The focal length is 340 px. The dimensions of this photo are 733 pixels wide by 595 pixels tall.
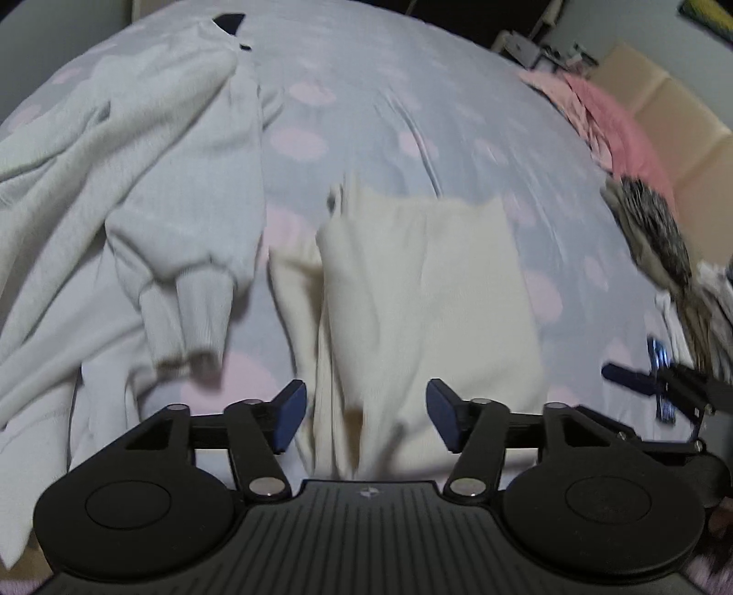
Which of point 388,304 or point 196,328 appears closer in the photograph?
point 196,328

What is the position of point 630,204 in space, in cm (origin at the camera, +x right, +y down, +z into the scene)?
(57.9, -23.2, 58.4)

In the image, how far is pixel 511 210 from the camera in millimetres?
448

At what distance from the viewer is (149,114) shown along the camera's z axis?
0.222 m

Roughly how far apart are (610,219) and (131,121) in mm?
863

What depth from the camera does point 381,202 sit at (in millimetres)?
319

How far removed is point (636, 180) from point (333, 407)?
82.8cm

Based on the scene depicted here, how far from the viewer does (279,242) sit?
0.286 meters

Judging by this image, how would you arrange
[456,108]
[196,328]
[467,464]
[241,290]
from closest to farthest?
[467,464], [196,328], [241,290], [456,108]

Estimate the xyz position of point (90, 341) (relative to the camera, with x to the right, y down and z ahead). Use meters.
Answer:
(-0.182, 0.022, 0.166)

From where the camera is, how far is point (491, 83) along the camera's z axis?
0.835 m

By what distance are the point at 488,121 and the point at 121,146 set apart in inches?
25.94

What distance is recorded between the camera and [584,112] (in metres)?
0.945

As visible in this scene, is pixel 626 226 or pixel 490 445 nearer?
pixel 490 445

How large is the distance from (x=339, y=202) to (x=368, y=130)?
6.97 inches

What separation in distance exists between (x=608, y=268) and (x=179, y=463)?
638 mm

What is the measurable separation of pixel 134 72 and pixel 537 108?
42.78 inches

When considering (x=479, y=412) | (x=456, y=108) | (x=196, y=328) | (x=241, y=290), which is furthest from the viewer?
(x=456, y=108)

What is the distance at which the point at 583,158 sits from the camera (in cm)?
79.6

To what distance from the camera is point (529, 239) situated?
0.429 meters

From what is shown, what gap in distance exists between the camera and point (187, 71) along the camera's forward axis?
0.271m

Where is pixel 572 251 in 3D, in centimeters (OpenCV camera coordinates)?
(31.3, -8.9, 46.7)

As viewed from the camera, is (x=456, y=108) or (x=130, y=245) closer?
(x=130, y=245)
